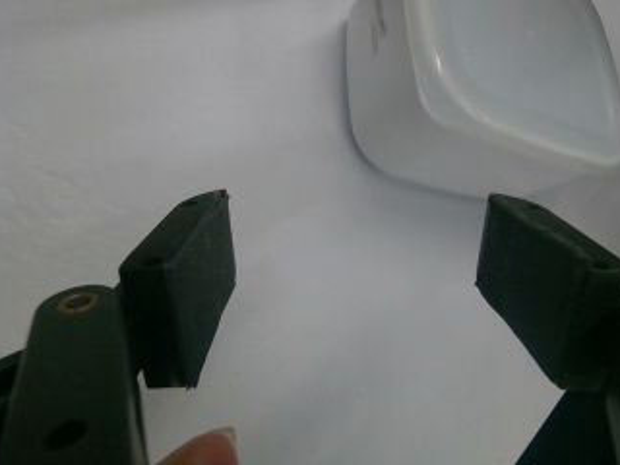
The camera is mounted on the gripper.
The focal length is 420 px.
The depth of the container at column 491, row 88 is 5.9 in.
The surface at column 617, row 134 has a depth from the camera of 7.0 in.
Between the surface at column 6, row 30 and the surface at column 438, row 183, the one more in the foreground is the surface at column 6, row 30.
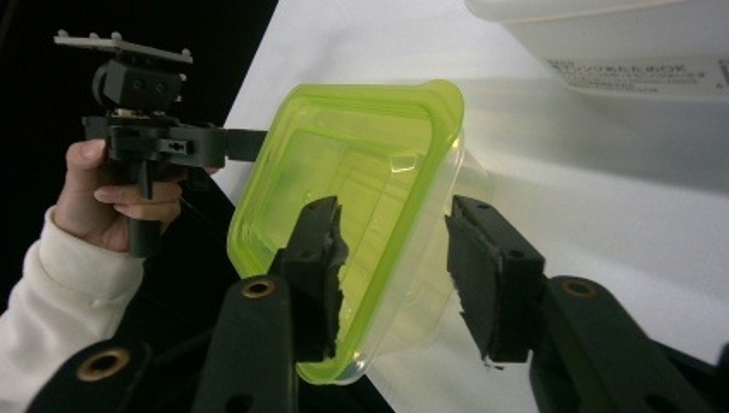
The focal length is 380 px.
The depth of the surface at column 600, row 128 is 5.1 in.
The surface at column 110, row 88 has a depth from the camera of 11.2 in.
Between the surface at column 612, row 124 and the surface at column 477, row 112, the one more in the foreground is the surface at column 612, row 124.
